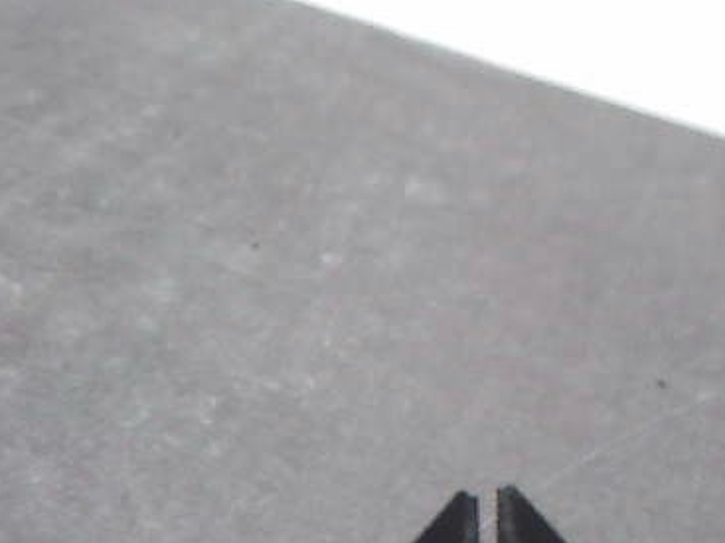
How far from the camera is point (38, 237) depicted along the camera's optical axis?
1.558ft

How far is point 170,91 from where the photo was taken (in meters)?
0.601

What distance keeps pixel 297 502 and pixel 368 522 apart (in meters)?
0.030

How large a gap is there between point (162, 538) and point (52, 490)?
4.8 cm

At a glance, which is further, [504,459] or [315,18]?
[315,18]

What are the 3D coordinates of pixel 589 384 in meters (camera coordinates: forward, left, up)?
(0.436, -0.113, -0.056)

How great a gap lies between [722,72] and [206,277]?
0.407 meters

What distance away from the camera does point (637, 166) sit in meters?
0.605

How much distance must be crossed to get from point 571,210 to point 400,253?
0.127 m

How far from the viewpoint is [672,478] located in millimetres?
393

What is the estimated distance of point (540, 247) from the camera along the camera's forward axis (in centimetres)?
51.8

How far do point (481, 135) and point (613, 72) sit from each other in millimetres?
135

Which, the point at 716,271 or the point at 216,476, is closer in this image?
the point at 216,476

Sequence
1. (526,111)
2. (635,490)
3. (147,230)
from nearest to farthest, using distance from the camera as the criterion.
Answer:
(635,490) → (147,230) → (526,111)

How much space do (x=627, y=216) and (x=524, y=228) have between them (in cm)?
7.5

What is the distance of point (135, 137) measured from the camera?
0.556 m

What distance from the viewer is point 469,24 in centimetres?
68.9

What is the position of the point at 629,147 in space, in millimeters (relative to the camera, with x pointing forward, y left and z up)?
(624, -190, 90)

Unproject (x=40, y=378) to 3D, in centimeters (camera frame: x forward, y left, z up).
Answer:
(40.5, 13.6, -4.6)

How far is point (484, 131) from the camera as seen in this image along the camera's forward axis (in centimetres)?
61.4

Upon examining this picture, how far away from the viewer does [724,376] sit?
0.451 m

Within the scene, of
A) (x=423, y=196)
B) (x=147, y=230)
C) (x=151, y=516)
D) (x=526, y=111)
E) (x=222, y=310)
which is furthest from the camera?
(x=526, y=111)

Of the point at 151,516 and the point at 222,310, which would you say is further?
the point at 222,310
